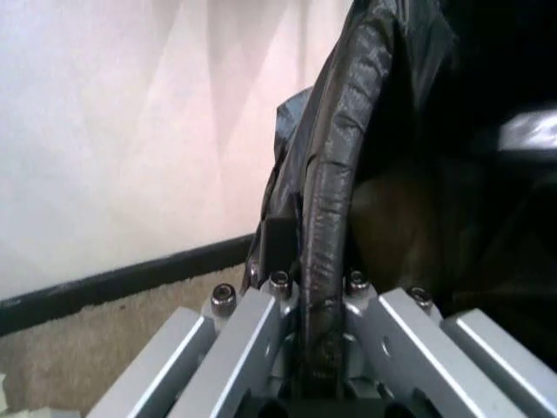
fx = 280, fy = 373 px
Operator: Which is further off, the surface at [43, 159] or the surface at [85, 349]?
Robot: the surface at [85, 349]
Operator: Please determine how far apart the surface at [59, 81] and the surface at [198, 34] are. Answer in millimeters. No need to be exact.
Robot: about 157 millimeters
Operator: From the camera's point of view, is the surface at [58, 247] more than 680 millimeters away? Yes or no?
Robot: no
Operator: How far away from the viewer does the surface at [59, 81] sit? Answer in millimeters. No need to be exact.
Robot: about 309 millimeters
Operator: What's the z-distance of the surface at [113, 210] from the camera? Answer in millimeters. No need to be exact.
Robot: about 411 millimeters
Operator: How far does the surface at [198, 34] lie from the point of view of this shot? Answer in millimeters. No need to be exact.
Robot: about 339 millimeters
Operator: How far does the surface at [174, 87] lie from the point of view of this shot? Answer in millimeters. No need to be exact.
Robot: about 358 millimeters
